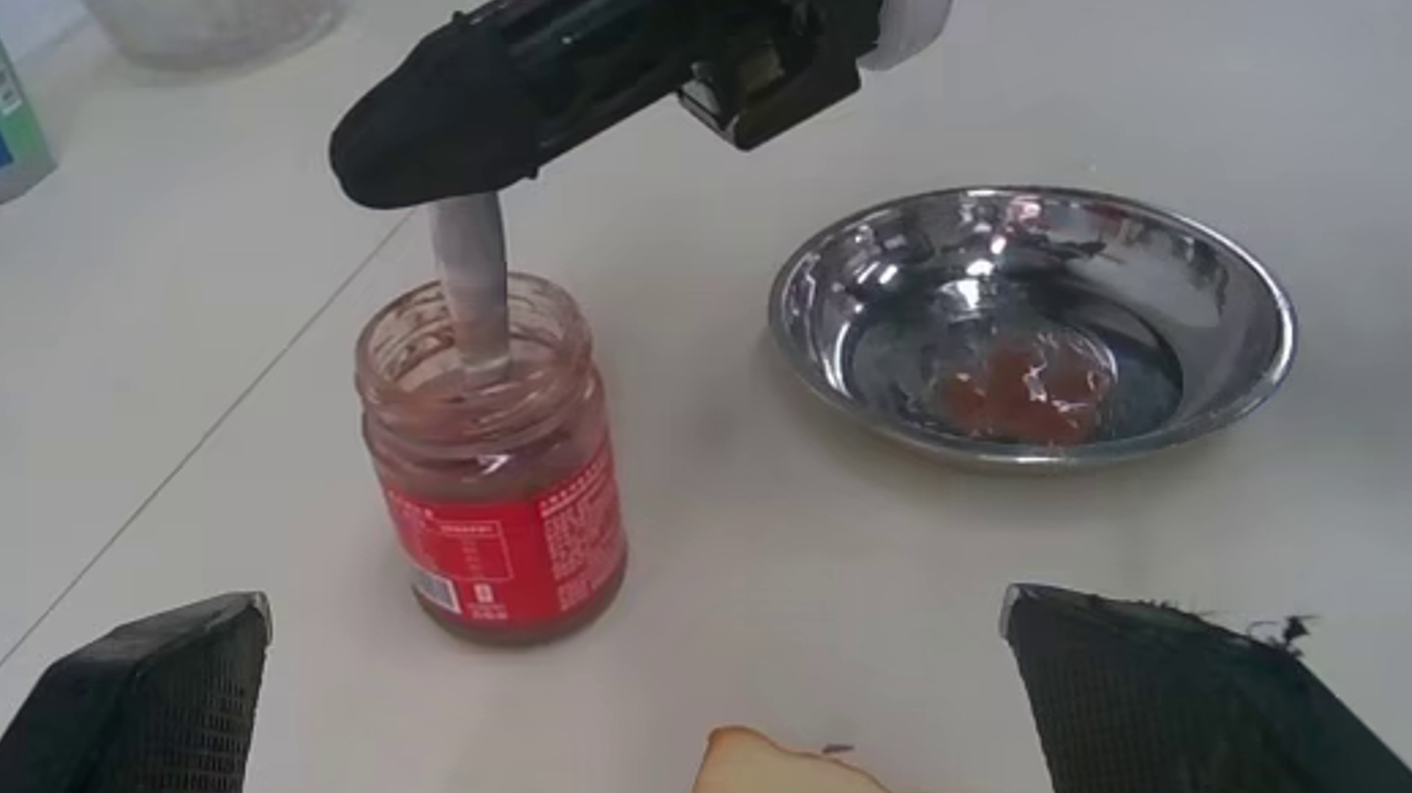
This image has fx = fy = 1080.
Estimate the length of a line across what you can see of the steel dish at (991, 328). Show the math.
True span: about 13.6 cm
Edge pixels: (772, 328), (1296, 328)
Span in pixels = 1296 - 772 = 524 px
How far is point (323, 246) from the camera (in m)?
0.447
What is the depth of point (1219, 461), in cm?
28.5
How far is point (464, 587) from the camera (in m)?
0.257
